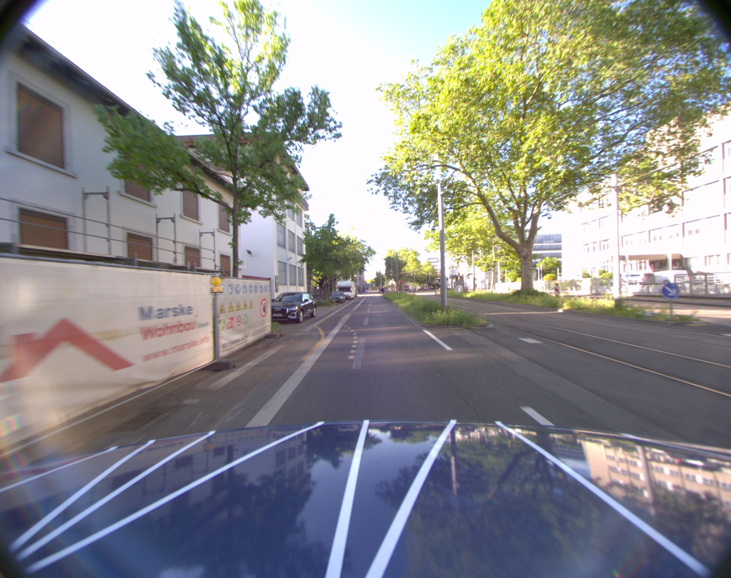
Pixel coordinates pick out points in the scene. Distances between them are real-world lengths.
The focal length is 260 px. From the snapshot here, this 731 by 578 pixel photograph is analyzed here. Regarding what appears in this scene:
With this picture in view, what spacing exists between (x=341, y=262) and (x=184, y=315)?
21073mm

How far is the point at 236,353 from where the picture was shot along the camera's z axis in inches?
248

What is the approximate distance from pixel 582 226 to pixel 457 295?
34.5 metres

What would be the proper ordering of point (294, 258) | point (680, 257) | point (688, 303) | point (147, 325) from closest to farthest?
point (147, 325), point (688, 303), point (294, 258), point (680, 257)

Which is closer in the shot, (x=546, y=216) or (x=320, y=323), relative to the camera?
(x=320, y=323)

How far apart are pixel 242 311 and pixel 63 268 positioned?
579cm

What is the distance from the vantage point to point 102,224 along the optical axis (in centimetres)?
859

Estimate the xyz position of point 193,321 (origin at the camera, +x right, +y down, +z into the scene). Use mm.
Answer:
(-3185, 534, 4713)

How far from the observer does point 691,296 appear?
2042cm

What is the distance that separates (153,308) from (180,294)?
22.3 inches

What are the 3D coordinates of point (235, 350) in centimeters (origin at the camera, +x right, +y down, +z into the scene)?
(-325, 145, 635)

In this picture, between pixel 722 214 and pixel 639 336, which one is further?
pixel 722 214

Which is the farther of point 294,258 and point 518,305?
point 294,258

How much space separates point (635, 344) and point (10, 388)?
11317 mm

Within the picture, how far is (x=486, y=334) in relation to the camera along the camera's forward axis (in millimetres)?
8541

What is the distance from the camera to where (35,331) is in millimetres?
2551

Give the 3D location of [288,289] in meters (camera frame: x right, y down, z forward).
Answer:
(-8.15, -0.22, 26.58)

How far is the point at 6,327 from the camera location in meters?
2.33

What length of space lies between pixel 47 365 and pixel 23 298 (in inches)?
27.9

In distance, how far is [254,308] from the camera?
24.7 feet

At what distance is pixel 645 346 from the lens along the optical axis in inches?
260

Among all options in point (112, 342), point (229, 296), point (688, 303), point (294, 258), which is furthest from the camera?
point (294, 258)

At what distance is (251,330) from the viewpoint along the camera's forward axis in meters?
7.19
